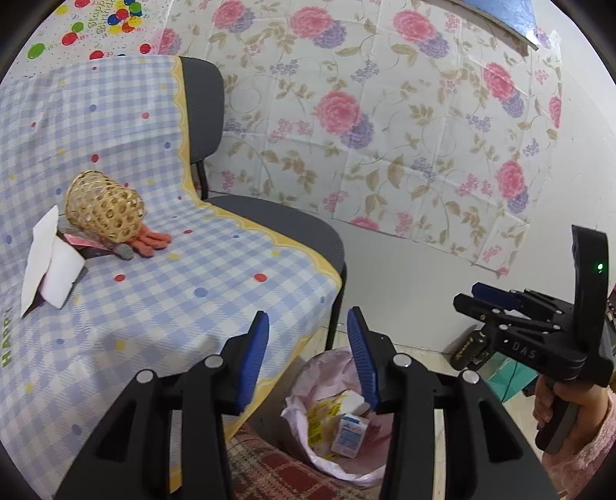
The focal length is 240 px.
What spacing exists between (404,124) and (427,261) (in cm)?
38.3

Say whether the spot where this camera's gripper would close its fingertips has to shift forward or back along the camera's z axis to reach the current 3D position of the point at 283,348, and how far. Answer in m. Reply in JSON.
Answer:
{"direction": "forward", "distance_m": 0.110}

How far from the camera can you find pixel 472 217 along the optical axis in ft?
1.737

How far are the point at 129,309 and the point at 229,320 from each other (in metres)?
0.106

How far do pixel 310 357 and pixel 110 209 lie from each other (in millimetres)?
690

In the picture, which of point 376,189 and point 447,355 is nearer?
point 376,189

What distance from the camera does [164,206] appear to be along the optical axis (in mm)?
412

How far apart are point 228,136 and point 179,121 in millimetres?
205

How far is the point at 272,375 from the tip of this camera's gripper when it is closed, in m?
0.137

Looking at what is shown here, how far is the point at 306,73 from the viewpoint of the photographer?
450 mm

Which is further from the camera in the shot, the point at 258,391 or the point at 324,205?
the point at 324,205

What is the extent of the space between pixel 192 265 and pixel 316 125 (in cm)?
44.7

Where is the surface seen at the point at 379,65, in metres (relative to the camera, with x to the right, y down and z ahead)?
(0.171, -0.459, 0.401)

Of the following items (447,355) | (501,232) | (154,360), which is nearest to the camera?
(154,360)

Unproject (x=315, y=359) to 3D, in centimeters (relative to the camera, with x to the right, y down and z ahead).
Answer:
(1.4, 18.2, 40.8)

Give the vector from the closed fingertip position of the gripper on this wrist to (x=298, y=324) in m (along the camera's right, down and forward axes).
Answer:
(-0.009, 0.038, 0.129)

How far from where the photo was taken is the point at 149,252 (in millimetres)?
262

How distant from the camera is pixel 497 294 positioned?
0.184m

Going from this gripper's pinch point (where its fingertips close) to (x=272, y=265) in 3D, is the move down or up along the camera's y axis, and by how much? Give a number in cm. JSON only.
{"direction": "up", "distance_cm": 2.7}

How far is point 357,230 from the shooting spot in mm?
632

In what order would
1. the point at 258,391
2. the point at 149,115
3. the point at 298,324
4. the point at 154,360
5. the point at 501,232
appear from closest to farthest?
1. the point at 154,360
2. the point at 258,391
3. the point at 298,324
4. the point at 149,115
5. the point at 501,232

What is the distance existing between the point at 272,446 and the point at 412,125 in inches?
26.91

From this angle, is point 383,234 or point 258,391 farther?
point 383,234

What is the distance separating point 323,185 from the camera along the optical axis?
0.589 metres

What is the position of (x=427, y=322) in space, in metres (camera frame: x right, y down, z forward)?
(0.418, 0.220, 0.734)

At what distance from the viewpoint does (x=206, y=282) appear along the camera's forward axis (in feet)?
0.825

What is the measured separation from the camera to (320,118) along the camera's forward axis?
505 mm
